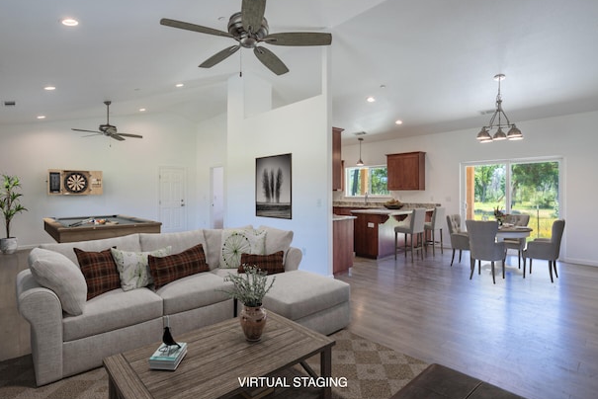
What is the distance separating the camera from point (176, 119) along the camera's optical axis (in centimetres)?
960

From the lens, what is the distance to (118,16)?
314cm

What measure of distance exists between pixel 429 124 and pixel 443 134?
61 centimetres

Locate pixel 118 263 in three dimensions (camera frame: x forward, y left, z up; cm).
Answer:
(289, 163, -57)

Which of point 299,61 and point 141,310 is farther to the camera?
point 299,61

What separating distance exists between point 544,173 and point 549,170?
0.10 m

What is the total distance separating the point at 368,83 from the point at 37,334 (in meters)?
5.34

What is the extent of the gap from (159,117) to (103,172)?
218 cm

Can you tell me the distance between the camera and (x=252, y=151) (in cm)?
622

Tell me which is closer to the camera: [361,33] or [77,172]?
[361,33]

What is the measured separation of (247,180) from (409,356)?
4505 mm

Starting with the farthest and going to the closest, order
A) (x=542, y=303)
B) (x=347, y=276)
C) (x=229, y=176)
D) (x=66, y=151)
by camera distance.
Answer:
(x=66, y=151) → (x=229, y=176) → (x=347, y=276) → (x=542, y=303)

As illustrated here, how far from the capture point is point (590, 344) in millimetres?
2865

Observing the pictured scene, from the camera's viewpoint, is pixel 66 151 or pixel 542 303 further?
pixel 66 151

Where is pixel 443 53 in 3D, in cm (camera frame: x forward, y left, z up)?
(434, -192, 195)

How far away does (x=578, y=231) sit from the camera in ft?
19.7

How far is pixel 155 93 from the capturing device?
6500mm

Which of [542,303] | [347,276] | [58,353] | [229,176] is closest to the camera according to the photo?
[58,353]

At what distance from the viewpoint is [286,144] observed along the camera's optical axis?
538 centimetres

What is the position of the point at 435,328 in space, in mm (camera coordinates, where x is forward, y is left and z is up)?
(3169, -1314, -1244)

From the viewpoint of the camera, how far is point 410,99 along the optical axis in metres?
6.05

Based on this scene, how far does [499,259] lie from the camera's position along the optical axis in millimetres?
4802

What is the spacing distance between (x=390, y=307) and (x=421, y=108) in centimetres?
430
